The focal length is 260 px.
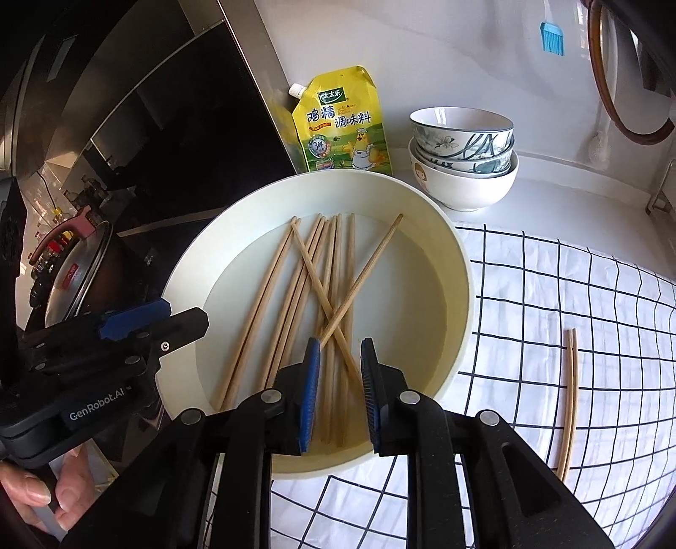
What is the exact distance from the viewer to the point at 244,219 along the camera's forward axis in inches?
11.62

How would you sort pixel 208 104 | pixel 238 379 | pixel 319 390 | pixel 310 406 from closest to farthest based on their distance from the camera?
pixel 310 406, pixel 319 390, pixel 238 379, pixel 208 104

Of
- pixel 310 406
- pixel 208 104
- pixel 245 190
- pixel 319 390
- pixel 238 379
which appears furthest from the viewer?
pixel 245 190

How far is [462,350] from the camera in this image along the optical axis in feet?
0.448

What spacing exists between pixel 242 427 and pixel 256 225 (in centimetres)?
28.3

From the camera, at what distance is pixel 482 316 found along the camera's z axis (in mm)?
221

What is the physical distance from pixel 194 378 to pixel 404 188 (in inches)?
11.01

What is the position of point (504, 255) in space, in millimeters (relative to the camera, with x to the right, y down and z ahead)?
(177, -35, 237)

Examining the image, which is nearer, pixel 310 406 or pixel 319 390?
pixel 310 406

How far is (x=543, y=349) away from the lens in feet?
0.608

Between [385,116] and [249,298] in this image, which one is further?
[385,116]

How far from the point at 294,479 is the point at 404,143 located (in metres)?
0.406

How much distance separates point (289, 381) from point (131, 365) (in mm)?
62

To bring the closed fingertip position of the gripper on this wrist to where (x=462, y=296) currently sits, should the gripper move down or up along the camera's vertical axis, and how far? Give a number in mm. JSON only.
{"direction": "up", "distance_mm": 31}

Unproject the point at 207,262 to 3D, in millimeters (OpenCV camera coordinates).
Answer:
(-159, -31, 284)

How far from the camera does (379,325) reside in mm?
219

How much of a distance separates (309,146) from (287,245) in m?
0.172

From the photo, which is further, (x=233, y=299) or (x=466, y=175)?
(x=233, y=299)

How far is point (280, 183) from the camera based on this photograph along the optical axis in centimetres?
27.8

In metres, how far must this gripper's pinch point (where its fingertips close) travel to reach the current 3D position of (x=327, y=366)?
0.082

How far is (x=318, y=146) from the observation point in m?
0.338

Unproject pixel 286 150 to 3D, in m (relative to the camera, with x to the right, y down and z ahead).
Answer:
(-0.071, -0.186, 0.309)

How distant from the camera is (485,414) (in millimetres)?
64

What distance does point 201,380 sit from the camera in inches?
9.06

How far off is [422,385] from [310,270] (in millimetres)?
149

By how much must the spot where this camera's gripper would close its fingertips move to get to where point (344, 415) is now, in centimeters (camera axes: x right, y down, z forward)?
(0.3, 6.2, 5.3)

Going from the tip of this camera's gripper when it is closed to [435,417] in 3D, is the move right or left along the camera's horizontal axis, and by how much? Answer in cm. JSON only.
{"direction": "right", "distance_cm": 2.7}
